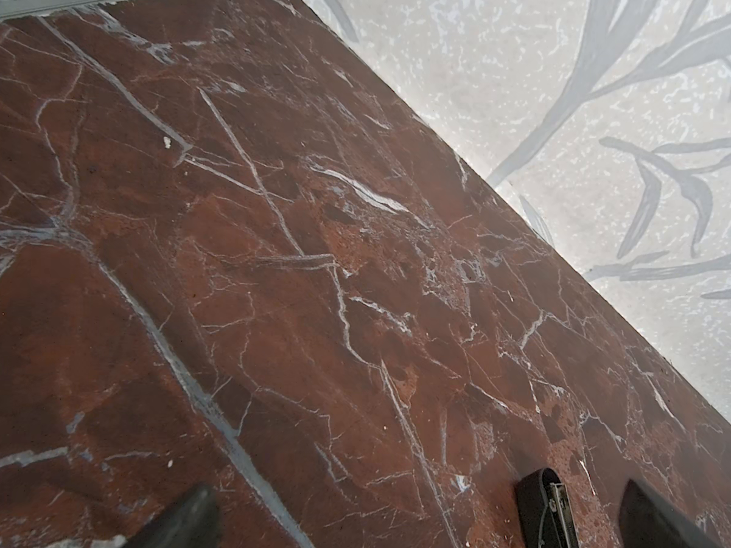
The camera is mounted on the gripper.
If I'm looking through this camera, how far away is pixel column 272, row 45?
40 cm, roughly.

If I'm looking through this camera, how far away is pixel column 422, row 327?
32 cm, roughly.

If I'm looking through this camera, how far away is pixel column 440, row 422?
28 cm, roughly.

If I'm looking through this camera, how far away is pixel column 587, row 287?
54 cm, roughly.

